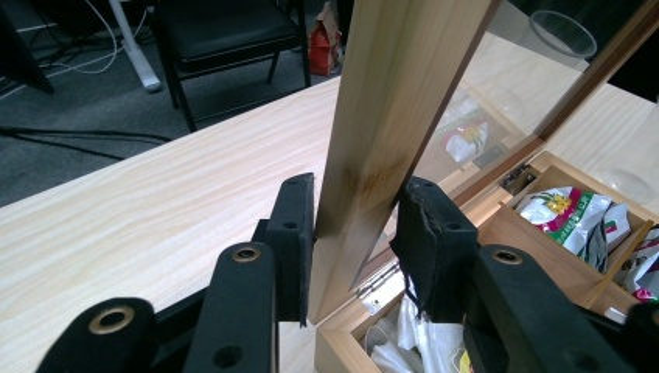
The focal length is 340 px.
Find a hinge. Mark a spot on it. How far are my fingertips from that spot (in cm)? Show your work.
Where the fingertips would meet: at (358, 208), depth ≈ 11.4 cm
Hinge: at (383, 288), depth ≈ 18.5 cm
Ahead = object depth - fingertip depth = 18.5 - 11.4 = 7.1 cm
Right of the fingertips ≈ 2.0 cm
Down from the fingertips ≈ 4.8 cm
Distance = sqrt(ahead^2 + right^2 + down^2) = sqrt(7.1^2 + 2.0^2 + 4.8^2) = 8.8 cm
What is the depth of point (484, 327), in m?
0.07
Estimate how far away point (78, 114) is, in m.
1.38
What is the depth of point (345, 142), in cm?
8.0
